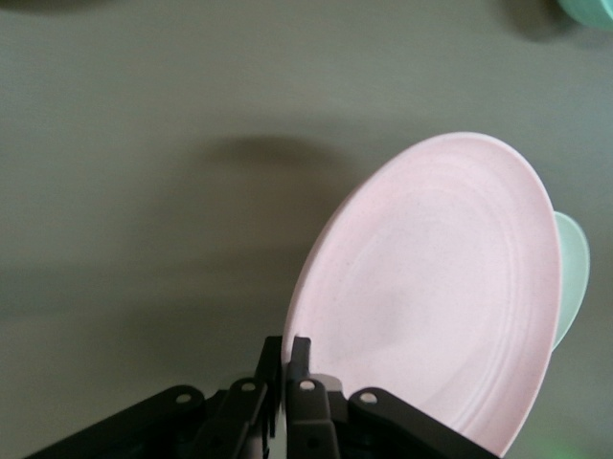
<question>Distance of the pink plate @ <431, 297> from the lens? Write 'not visible' for anything that's not in the picture.</question>
<answer>8.1 inches</answer>
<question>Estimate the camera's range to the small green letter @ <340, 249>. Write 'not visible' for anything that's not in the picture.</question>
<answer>not visible</answer>
